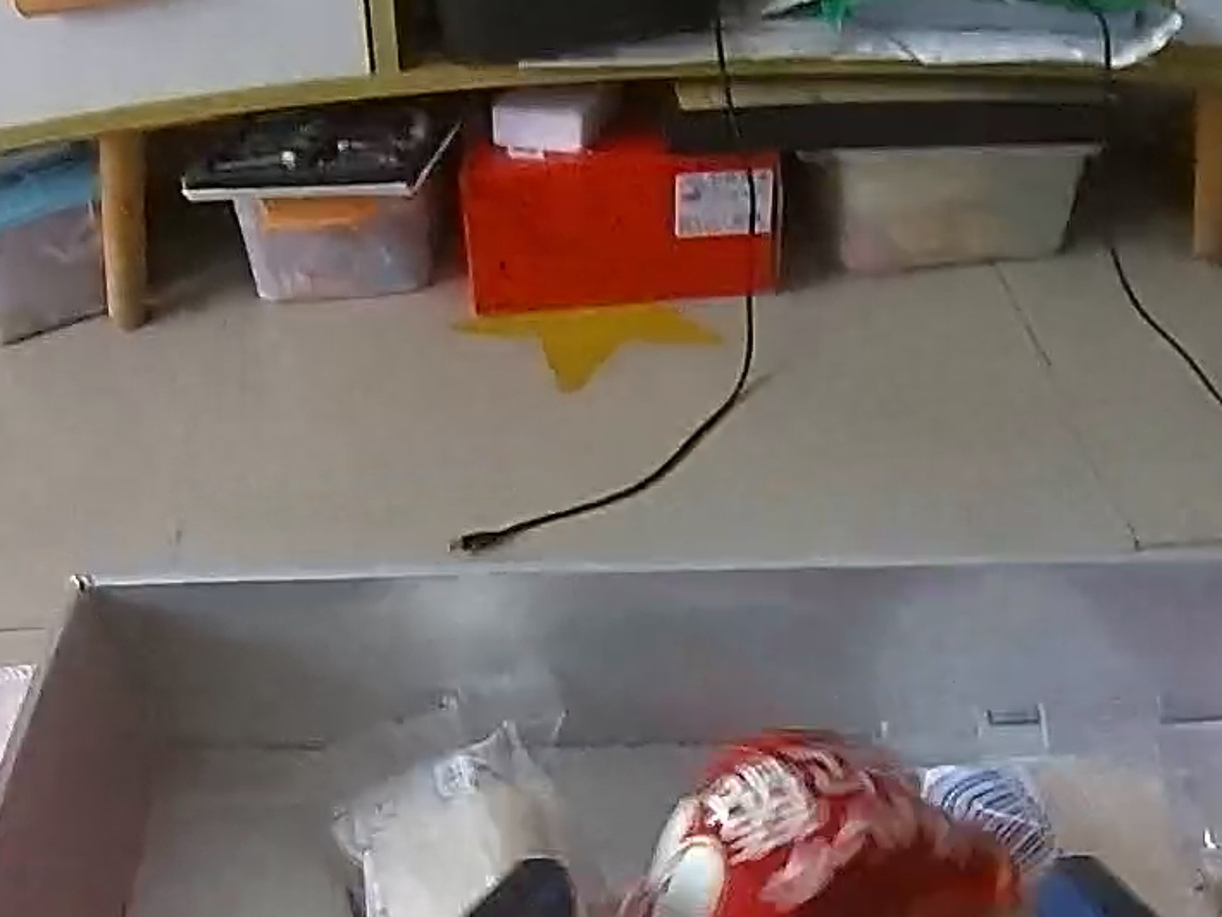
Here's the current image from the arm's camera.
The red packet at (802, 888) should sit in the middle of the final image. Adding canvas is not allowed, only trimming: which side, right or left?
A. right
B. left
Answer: B.
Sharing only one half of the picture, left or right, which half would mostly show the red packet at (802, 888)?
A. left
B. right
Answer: B.
